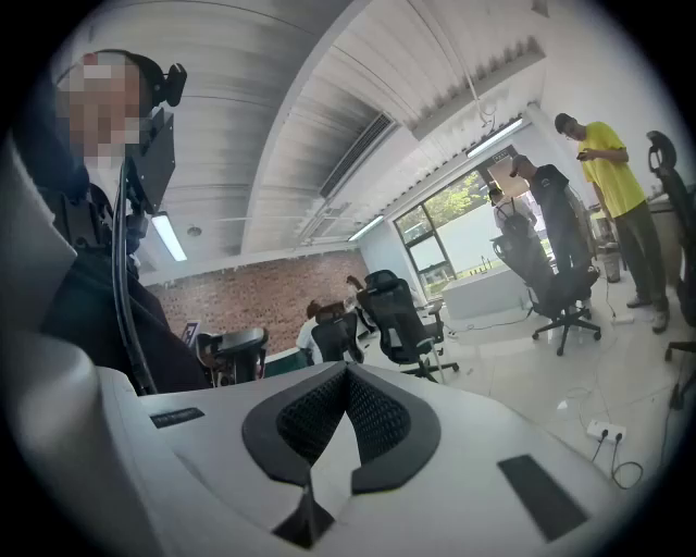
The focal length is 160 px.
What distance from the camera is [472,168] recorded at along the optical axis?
392.1 cm

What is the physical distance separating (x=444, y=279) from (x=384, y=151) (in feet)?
16.290

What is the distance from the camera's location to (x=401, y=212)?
611.1cm

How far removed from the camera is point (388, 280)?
5.651ft

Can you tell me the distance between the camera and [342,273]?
678.4 centimetres

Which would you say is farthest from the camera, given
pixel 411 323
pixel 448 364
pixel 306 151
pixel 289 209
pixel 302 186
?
pixel 289 209

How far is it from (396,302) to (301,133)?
287.4cm

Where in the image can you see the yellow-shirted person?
(608,164)

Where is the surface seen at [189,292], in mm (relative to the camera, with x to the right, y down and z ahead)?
(-4129, 429, 3526)

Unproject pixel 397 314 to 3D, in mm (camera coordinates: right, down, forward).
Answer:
(651, 440, 1782)

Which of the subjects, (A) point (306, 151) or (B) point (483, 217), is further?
(B) point (483, 217)

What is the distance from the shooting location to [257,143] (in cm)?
194.5

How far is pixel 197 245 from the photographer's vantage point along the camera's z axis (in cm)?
351.9

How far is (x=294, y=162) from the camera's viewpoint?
2.620 meters

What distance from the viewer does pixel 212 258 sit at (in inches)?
164.17

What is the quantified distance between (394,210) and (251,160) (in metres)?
5.162

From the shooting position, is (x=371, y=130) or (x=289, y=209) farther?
(x=289, y=209)

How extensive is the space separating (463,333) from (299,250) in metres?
5.554
